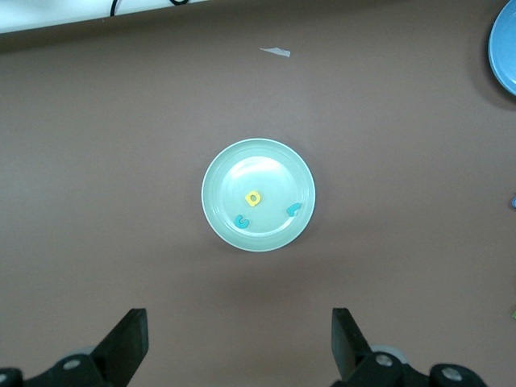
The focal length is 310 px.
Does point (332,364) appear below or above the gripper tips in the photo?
In the photo, point (332,364) is below the gripper tips.
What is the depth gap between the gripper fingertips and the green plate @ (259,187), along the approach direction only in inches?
Estimated 15.9 inches.
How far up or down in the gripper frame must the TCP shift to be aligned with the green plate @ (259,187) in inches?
Shift 1.7 inches up to line up.
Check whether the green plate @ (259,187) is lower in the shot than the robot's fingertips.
No.
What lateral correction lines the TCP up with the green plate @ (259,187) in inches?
0.3 inches right.
